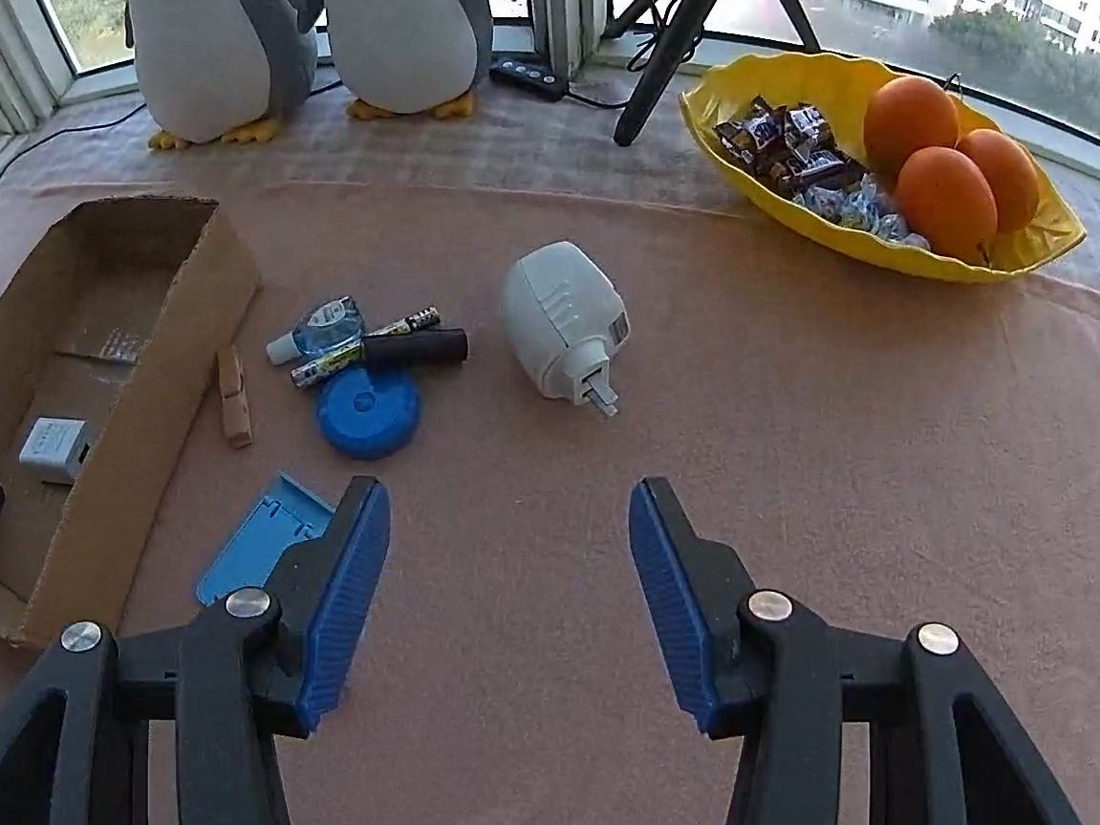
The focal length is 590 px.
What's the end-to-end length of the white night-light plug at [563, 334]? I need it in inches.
about 2.9 in
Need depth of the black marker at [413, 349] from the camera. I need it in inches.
about 11.1 in
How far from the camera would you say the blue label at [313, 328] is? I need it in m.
about 0.300 m
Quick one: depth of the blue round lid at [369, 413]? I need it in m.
about 0.271 m
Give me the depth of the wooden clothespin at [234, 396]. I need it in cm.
about 28.6 cm
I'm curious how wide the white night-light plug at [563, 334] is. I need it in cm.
about 5.2 cm
